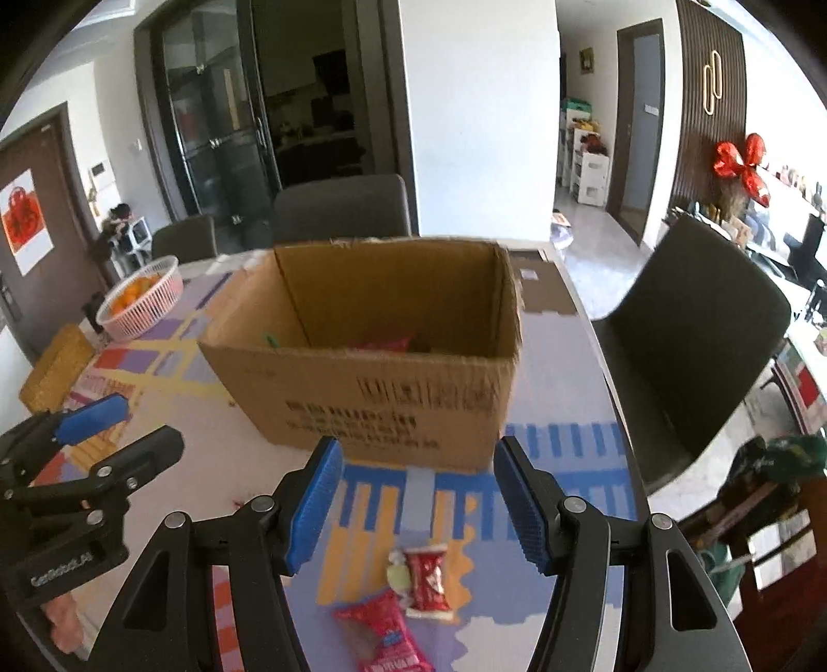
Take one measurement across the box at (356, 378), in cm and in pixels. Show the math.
True size ≈ 20.4 cm
Edge pixels: (348, 458), (370, 240)
Size in pixels = √((370 - 348)² + (458 - 240)²) = 219 px
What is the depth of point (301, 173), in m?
2.912
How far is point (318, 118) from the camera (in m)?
2.702
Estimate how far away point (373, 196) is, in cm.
68.8
